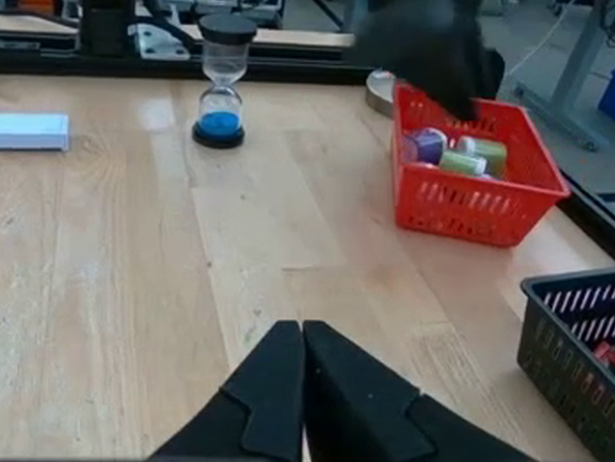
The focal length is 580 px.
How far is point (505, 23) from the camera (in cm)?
375.6
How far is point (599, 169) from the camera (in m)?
2.490
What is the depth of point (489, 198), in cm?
39.5
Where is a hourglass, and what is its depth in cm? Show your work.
Location: (226, 29)
Edge pixels: (220, 148), (229, 15)
Size in the image = √((229 − 220)² + (148 − 15)²) = 133 px
True size ≈ 10.5 cm
Distance from the camera = focal length × true size ÷ size in the image = 580 × 10.5 ÷ 133 = 45.8 cm
